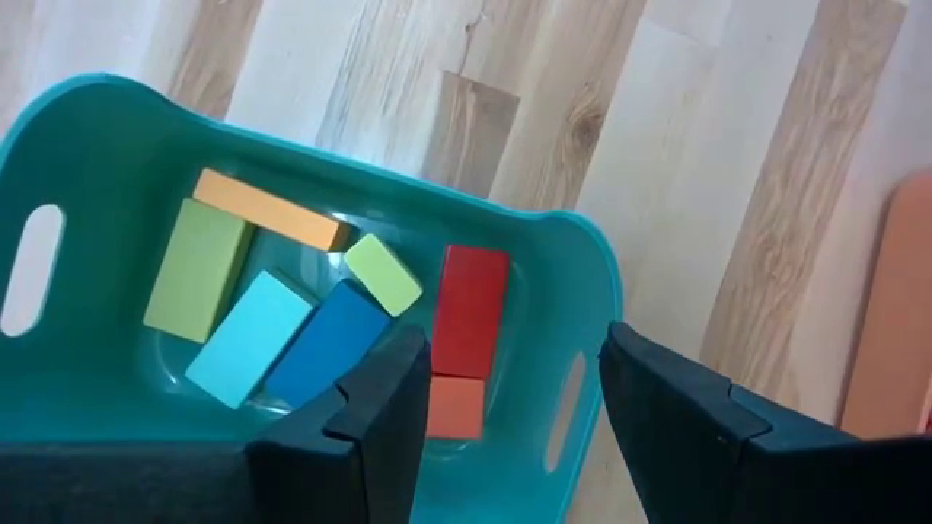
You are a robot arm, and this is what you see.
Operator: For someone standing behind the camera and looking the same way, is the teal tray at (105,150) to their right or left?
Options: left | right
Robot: left
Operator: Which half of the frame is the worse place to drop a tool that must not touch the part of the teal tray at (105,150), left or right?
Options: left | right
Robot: left
